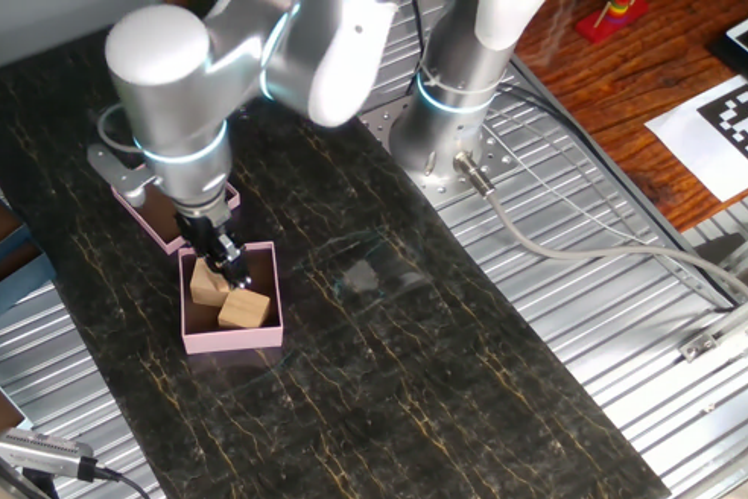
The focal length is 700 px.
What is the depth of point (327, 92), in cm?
66.0
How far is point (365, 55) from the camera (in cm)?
66.2
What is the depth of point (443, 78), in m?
1.04
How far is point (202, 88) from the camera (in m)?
0.66
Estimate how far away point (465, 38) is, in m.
0.96
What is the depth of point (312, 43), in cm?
65.6
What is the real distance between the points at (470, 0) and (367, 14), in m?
0.34
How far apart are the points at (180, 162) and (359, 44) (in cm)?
22.3
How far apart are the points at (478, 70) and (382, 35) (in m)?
0.39
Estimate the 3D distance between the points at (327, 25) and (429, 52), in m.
0.45
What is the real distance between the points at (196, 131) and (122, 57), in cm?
11.4
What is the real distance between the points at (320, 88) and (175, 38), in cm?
14.3
